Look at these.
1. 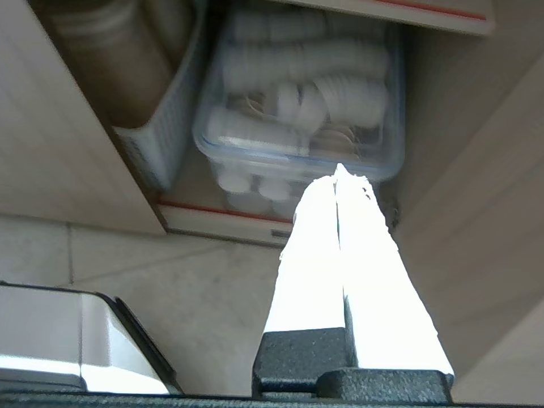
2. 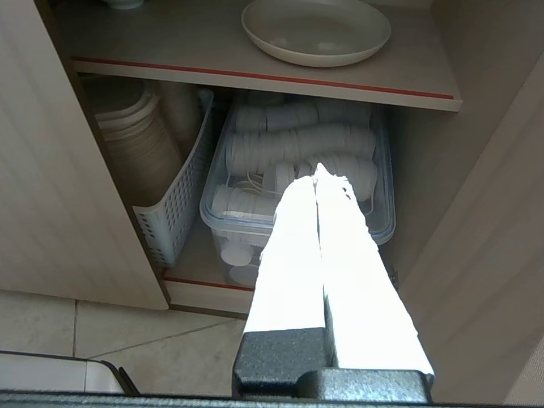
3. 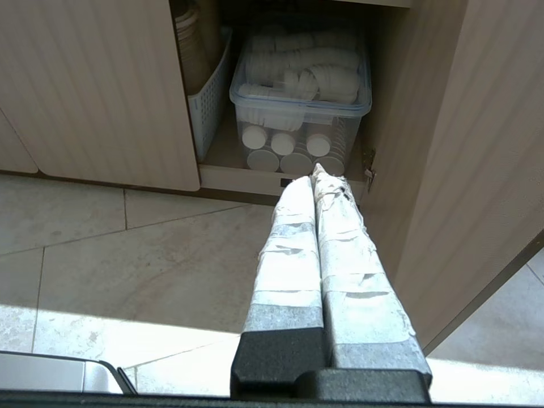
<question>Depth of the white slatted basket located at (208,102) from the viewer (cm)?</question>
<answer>About 87.5 centimeters.</answer>
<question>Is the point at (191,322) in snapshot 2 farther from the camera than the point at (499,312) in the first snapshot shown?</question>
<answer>Yes.</answer>
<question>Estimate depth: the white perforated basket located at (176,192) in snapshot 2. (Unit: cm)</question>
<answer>About 64.9 centimeters.</answer>
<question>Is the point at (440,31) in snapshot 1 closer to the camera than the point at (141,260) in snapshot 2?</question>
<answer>Yes.</answer>
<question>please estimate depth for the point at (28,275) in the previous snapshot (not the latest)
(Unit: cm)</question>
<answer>About 67.6 centimeters.</answer>
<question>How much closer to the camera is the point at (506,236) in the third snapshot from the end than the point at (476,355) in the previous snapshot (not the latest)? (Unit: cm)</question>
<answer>5.3 centimeters.</answer>
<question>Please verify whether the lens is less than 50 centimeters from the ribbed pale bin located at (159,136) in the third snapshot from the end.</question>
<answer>No.</answer>
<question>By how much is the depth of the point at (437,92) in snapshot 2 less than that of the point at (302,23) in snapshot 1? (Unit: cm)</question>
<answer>21.3 centimeters.</answer>
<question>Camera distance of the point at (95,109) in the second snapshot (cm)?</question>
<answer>About 52.6 centimeters.</answer>
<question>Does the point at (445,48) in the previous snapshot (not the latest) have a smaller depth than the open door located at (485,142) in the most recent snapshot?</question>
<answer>No.</answer>
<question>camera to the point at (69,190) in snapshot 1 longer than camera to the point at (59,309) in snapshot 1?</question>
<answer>Yes.</answer>
